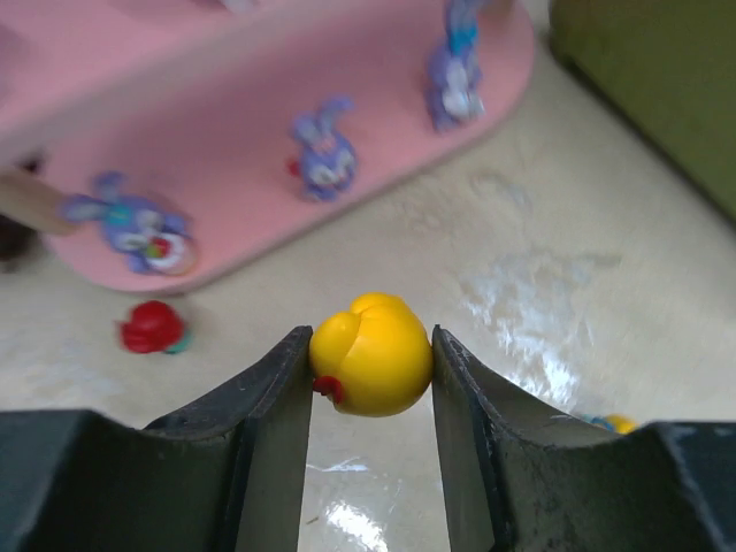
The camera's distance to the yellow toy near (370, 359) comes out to 13 centimetres.
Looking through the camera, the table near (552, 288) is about 32 centimetres away.
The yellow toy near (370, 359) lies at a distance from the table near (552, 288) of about 22 centimetres.
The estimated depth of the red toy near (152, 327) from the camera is 28 centimetres.
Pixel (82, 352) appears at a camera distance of 32 centimetres.
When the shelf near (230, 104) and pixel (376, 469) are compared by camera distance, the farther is the shelf near (230, 104).
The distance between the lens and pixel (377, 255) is 33 centimetres.
